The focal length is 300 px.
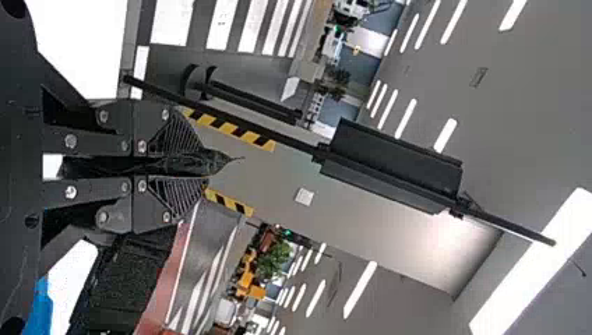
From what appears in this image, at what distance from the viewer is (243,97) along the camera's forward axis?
8.701 feet

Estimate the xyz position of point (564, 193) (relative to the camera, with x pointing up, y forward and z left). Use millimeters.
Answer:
(-179, 1943, -1741)

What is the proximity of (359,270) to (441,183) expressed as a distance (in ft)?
13.24

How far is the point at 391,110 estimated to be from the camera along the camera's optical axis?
25.619ft

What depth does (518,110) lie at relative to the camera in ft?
8.98

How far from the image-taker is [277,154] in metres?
2.34

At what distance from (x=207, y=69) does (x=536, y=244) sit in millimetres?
2756

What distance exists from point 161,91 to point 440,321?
2.88 meters

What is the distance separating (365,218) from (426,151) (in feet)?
3.04

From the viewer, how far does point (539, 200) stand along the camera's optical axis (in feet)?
6.95

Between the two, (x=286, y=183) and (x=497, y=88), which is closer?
(x=286, y=183)

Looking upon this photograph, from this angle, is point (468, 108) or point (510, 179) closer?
point (510, 179)

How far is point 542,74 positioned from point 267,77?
129.62 inches

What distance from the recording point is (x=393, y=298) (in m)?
3.74

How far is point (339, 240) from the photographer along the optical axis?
246.5 cm

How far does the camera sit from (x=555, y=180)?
2.05 metres

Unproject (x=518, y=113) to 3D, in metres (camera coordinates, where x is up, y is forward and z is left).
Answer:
(0.474, 2.720, -2.017)

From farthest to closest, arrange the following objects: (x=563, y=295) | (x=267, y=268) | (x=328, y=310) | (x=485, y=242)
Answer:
1. (x=267, y=268)
2. (x=328, y=310)
3. (x=485, y=242)
4. (x=563, y=295)

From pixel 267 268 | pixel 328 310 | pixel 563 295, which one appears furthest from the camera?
pixel 267 268

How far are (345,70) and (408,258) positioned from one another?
11.44 meters

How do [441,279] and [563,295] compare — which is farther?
[441,279]

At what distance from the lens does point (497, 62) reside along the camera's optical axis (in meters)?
3.43

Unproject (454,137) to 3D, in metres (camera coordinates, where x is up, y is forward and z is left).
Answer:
(0.360, 3.816, -2.003)
